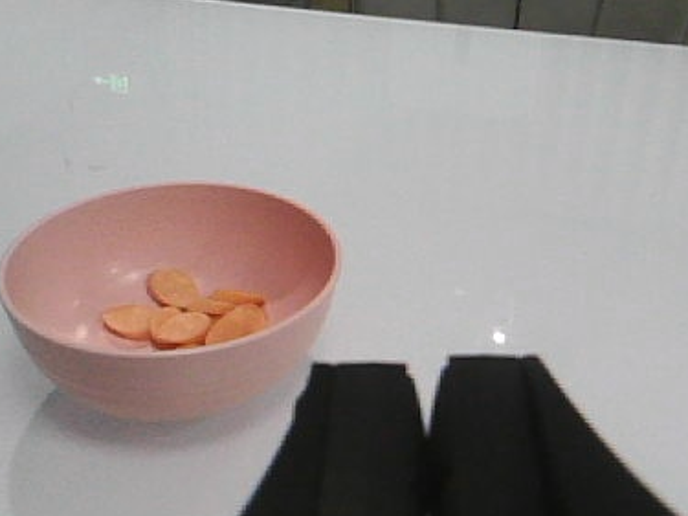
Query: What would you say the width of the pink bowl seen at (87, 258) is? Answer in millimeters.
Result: About 117 mm.
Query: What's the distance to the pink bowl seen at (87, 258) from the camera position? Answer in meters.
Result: About 0.396 m.
